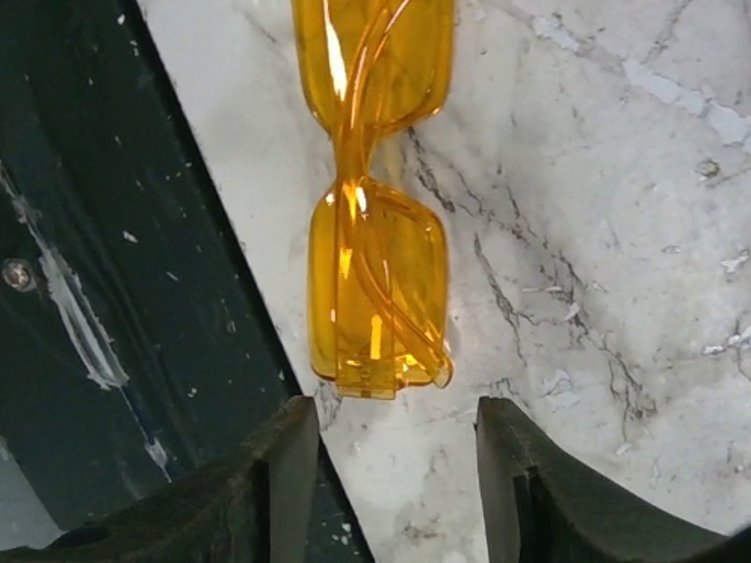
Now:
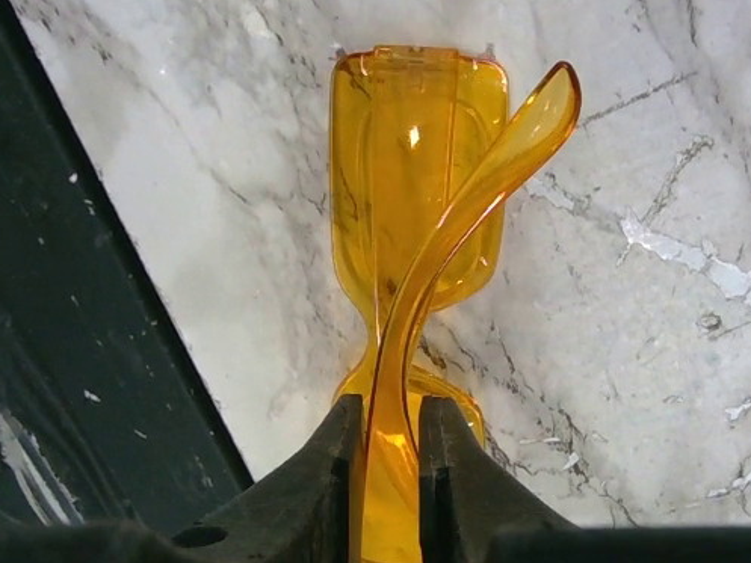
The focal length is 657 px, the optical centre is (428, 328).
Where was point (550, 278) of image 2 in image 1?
[555, 121]
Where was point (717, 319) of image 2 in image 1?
[715, 166]
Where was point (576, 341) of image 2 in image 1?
[578, 187]
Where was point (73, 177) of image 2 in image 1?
[120, 18]
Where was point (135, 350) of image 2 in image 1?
[170, 191]
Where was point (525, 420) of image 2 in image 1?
[528, 267]
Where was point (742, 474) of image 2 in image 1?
[738, 331]
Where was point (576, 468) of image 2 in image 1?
[576, 319]
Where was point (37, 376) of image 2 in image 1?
[82, 215]
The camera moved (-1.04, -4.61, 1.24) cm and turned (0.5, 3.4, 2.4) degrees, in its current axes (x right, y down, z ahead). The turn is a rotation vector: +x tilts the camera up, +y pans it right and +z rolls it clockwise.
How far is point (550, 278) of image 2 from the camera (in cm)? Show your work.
Same point in image 1: (555, 121)
Lens distortion: small
With the camera's turn undone = (555, 121) rotated by (-0.5, -3.4, -2.4) degrees = (506, 125)
Parallax in y = 125 − 278 = -153 px
Pixels from centre = 125 − 328 = -203 px
Depth = (focal length × move down − pixels from centre × move ahead) / parallax = (657 × (-4.61) − (-203) × 1.24) / (-153) = (-3028.77 − (-251.72)) / (-153) = -2777.05 / (-153) = 18.2 cm
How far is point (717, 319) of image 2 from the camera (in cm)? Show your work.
Same point in image 1: (715, 166)
Lens distortion: small
With the camera's turn undone = (715, 166) rotated by (-0.5, -3.4, -2.4) degrees = (662, 165)
Parallax in y = 165 − 319 = -154 px
Pixels from centre = 165 − 328 = -163 px
Depth = (focal length × move down − pixels from centre × move ahead) / parallax = (657 × (-4.61) − (-163) × 1.24) / (-154) = (-3028.77 − (-202.12)) / (-154) = -2826.65 / (-154) = 18.4 cm
